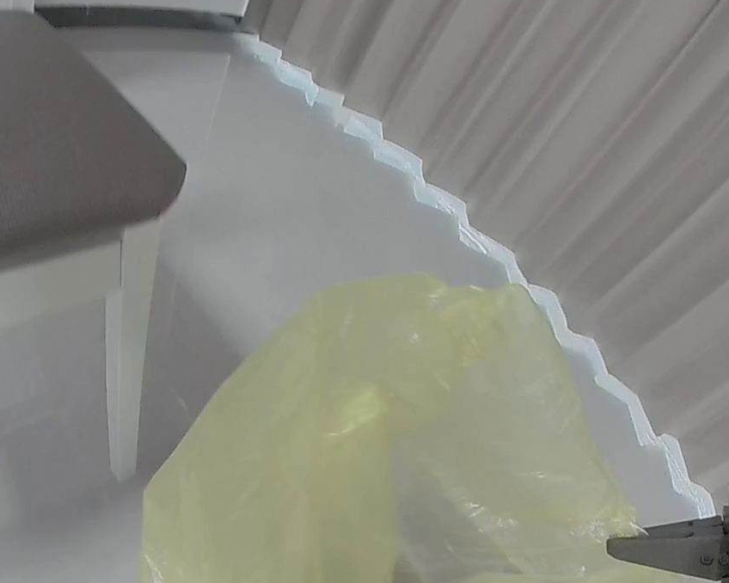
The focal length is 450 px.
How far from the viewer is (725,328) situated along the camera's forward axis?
3.236 feet

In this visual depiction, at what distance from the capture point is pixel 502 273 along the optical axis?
4.407ft

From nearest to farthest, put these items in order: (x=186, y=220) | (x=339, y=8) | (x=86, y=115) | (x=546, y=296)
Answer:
(x=86, y=115) < (x=186, y=220) < (x=546, y=296) < (x=339, y=8)

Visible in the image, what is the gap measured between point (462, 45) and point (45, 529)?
154.1 cm

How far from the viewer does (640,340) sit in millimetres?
1134

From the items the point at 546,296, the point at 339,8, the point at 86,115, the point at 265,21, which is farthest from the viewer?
the point at 265,21

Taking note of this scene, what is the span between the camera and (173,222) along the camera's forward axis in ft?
2.821

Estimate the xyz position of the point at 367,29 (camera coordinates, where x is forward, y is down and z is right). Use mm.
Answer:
(1507, -927, 24)

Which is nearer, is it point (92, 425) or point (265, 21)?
point (92, 425)

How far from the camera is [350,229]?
1.114 m

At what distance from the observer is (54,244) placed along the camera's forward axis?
20.9cm

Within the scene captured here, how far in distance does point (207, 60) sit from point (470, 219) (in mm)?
1100

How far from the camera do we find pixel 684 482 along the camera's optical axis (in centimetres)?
107.7

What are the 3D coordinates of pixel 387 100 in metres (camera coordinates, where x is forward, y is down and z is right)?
(1.548, -0.671, 0.086)

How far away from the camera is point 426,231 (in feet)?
4.221

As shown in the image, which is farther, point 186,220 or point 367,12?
point 367,12

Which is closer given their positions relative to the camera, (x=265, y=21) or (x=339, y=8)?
(x=339, y=8)

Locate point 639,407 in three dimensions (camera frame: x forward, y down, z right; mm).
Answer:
(1178, 305, 818)

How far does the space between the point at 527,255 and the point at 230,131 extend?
92.7 centimetres

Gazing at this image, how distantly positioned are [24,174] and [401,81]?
4.928 feet

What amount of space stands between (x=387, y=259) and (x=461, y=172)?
508 millimetres

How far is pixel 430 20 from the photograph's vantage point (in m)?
1.372

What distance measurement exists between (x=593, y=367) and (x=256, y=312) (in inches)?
39.24
